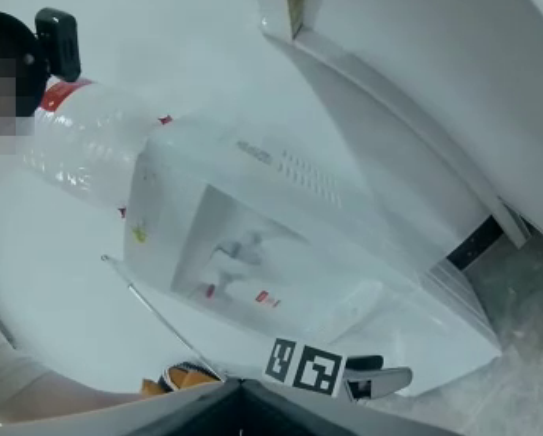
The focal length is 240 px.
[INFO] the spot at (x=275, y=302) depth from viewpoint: 0.436 meters
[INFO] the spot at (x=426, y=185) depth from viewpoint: 0.559 meters
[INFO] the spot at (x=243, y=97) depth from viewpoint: 0.519 meters
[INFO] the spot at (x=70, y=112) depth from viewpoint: 0.338 meters
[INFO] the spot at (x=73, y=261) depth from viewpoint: 0.864 meters
